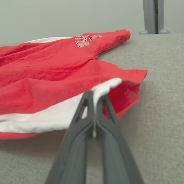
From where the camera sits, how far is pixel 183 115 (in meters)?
0.173

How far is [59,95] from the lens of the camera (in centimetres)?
17.3

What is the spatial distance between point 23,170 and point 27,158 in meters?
0.012

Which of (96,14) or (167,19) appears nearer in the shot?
(167,19)

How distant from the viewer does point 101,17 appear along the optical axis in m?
0.658

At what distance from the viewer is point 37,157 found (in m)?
0.179

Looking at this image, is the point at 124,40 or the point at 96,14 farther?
the point at 96,14

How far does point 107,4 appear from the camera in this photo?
615 mm

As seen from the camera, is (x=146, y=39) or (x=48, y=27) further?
(x=48, y=27)

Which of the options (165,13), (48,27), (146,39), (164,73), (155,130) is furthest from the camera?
(48,27)

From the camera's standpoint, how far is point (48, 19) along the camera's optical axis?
0.767 metres

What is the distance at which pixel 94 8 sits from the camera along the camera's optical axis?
0.645 metres

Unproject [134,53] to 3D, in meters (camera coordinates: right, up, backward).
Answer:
(0.071, 0.065, -0.289)

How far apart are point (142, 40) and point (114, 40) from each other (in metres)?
0.057

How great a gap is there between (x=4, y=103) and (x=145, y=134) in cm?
14.5

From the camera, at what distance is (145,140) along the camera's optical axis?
0.163 meters

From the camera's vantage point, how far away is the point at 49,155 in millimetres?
177

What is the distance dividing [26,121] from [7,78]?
84mm

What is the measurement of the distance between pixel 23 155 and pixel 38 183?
0.038m

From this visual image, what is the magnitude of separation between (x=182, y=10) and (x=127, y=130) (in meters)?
0.529

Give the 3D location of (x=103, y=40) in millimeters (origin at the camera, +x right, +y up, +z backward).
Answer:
(21, 92, -313)

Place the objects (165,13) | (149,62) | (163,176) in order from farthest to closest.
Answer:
(165,13) → (149,62) → (163,176)

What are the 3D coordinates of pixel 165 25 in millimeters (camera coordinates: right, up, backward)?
(252, 229, -589)
